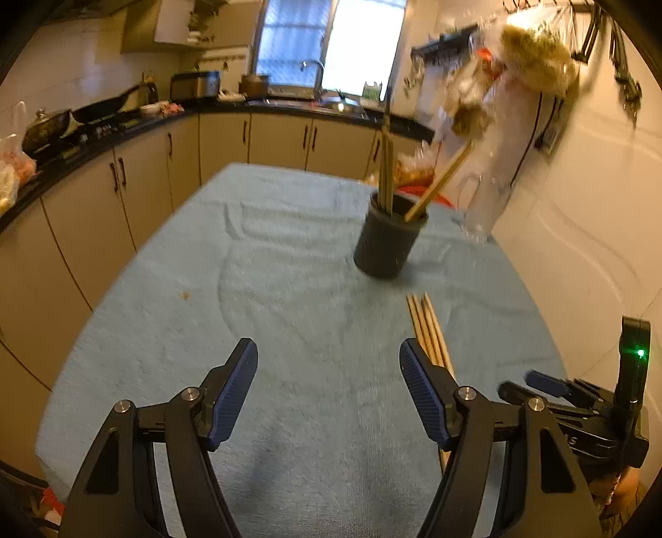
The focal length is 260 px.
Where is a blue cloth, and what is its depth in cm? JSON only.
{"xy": [329, 451], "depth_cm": 17.7}
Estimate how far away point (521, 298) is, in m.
0.394
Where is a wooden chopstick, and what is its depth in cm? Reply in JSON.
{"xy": [463, 154], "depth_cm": 28.0}
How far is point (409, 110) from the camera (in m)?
1.573
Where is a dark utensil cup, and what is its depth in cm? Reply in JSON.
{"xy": [387, 238], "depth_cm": 31.2}
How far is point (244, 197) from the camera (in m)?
0.456
